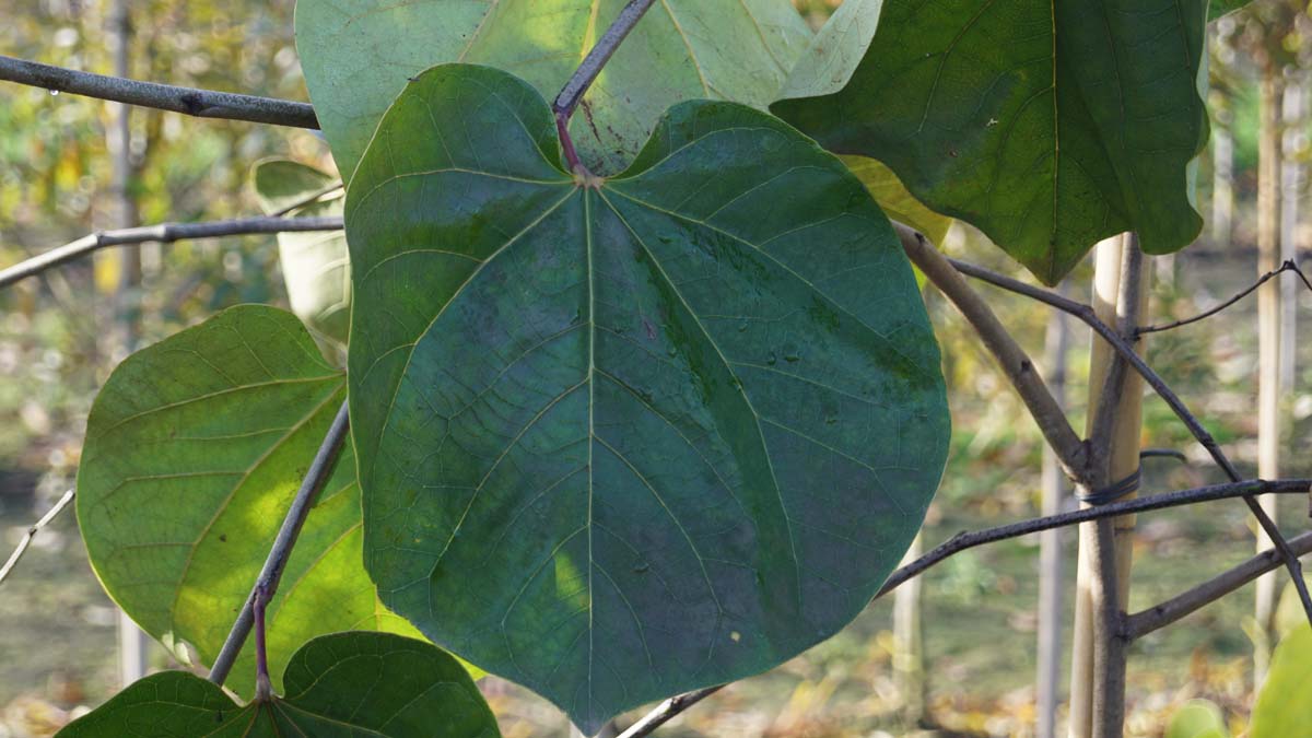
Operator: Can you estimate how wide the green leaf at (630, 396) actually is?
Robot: 13 cm.
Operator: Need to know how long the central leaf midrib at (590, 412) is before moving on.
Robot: 11 cm.
